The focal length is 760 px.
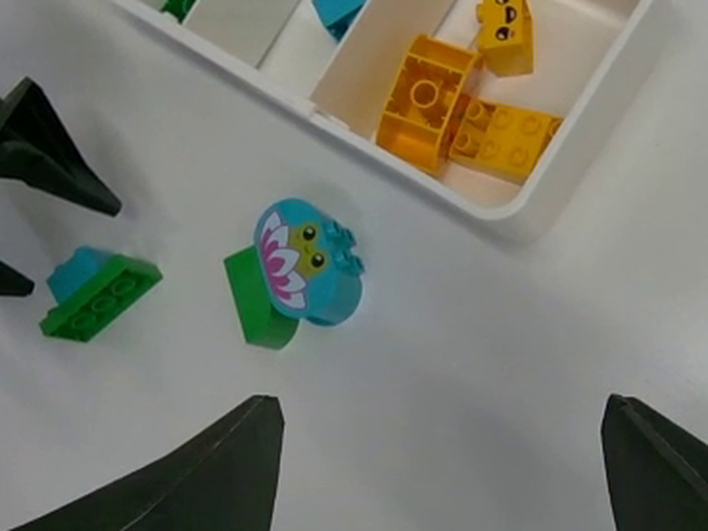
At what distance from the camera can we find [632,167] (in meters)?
0.355

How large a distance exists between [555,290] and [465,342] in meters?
0.051

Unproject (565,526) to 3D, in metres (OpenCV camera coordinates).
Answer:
(0.097, 0.120, 0.332)

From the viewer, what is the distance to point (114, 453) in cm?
44.2

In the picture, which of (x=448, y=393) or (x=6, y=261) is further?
(x=6, y=261)

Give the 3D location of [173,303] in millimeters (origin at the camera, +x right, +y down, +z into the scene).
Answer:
(-101, 22, 447)

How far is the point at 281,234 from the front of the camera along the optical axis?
0.391 meters

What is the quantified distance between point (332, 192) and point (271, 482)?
28.9cm

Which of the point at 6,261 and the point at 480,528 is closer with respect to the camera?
the point at 480,528

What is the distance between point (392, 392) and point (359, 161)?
0.415ft

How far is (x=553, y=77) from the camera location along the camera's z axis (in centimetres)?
38.0

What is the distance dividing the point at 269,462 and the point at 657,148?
0.283m

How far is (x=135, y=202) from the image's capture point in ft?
1.554

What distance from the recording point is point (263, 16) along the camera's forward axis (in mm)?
433

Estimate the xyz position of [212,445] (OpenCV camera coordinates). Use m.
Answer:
(-0.021, 0.027, 0.116)

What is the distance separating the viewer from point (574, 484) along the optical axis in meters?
0.334

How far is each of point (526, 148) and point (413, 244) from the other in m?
0.078

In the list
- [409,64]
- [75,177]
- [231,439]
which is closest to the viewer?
[231,439]

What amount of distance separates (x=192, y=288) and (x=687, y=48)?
294mm

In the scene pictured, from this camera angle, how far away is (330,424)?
39.1 cm

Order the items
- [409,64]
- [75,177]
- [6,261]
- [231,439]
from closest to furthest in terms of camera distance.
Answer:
[231,439] → [409,64] → [75,177] → [6,261]

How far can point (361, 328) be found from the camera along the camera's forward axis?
1.297ft
